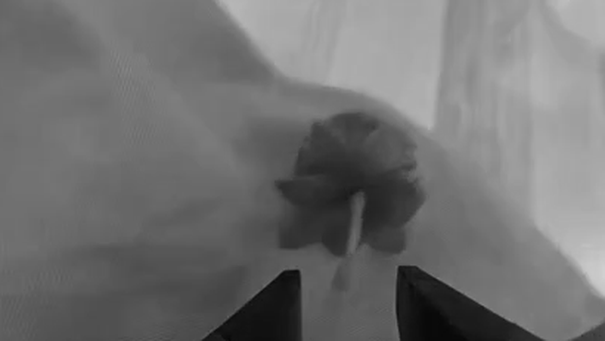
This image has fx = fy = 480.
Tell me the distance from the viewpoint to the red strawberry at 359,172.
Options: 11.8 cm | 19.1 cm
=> 11.8 cm
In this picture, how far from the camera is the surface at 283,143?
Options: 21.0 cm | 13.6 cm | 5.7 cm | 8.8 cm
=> 13.6 cm
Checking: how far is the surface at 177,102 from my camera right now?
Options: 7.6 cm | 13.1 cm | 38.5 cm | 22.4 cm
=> 13.1 cm
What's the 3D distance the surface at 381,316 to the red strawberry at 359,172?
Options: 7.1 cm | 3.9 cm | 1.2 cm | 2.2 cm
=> 3.9 cm
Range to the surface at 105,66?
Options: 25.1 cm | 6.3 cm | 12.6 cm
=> 12.6 cm
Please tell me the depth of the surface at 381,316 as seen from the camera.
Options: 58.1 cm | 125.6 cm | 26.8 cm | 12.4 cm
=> 12.4 cm
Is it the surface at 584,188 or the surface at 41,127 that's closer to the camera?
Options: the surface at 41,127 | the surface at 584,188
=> the surface at 41,127
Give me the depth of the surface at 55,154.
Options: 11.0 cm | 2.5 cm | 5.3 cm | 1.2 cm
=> 11.0 cm
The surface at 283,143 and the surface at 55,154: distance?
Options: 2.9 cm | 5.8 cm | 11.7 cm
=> 5.8 cm
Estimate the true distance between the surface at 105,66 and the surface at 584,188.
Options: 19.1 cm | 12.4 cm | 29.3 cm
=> 19.1 cm
